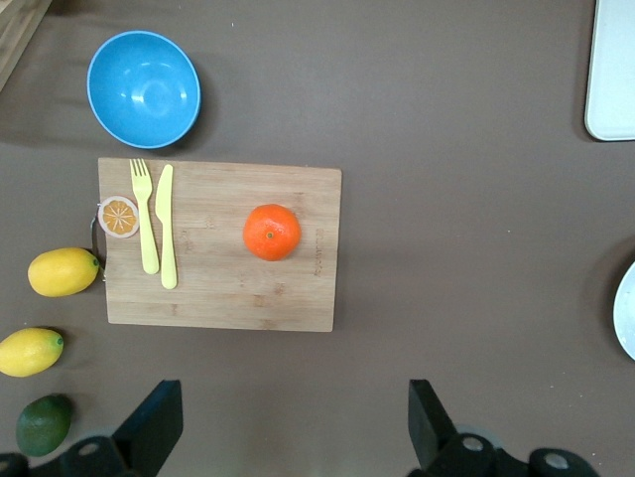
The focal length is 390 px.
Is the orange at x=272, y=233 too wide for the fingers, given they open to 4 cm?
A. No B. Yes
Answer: B
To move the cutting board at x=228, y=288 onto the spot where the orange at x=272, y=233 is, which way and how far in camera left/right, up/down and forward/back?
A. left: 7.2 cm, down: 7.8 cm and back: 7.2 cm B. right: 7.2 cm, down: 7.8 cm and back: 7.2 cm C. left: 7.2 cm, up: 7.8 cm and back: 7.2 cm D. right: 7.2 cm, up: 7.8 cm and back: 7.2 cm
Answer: D
